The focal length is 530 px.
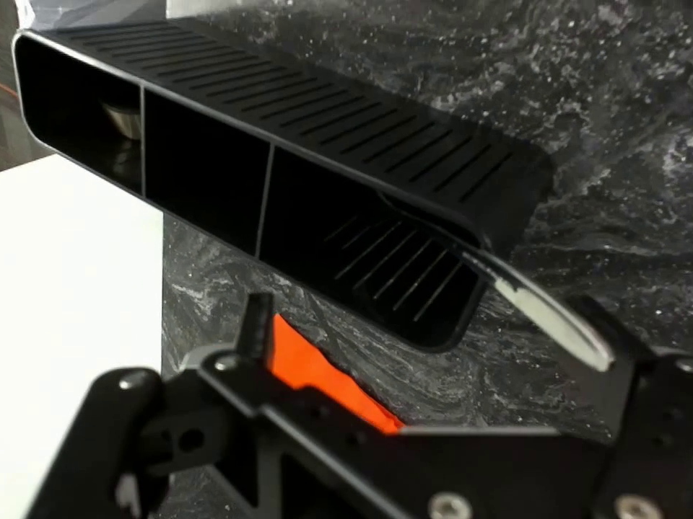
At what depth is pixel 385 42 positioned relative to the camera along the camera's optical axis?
28.3 centimetres

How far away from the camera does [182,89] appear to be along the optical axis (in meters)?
0.232

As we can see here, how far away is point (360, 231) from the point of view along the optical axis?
27.8 cm

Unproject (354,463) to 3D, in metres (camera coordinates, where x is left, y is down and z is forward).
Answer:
(-0.001, 0.031, 0.080)

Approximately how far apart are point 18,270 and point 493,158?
30.35 inches

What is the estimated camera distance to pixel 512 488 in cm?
8.5

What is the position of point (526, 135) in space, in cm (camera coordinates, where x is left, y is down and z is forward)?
(-8.9, -6.2, 26.7)

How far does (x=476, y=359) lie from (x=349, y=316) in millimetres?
95

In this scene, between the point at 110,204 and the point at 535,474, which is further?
the point at 110,204

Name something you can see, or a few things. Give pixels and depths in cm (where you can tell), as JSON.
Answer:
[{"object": "fork", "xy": [555, 325]}, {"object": "black holder", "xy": [316, 93], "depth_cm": 26.7}]

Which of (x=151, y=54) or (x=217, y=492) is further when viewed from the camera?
(x=217, y=492)

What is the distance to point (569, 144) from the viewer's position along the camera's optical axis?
0.259m

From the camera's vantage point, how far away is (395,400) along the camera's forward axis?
15.72 inches

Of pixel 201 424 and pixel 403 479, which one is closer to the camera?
pixel 403 479

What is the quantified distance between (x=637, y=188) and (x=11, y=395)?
2.234 feet

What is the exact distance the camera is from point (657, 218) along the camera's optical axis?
0.832ft

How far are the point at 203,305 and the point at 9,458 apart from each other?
0.314 metres

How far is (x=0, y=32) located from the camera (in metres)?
1.956
